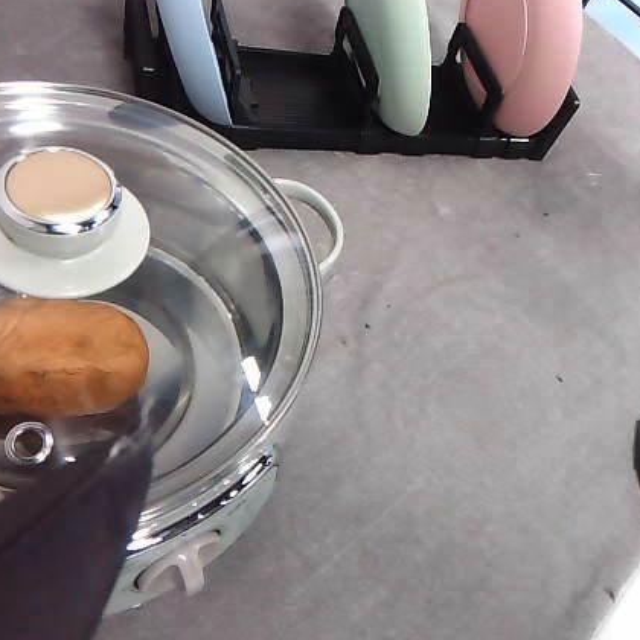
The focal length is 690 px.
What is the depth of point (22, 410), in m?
0.342
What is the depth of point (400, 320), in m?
0.547
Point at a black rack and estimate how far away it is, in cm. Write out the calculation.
Pixel: (293, 99)
Edges: (335, 150), (355, 21)
Apparent span = sqrt((355 - 335)^2 + (150 - 21)^2) = 131 px
Real span: about 11.6 cm
Depth = focal length * real span / apparent span = 690 * 11.6 / 131 = 61.1 cm
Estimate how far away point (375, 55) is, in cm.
59.1
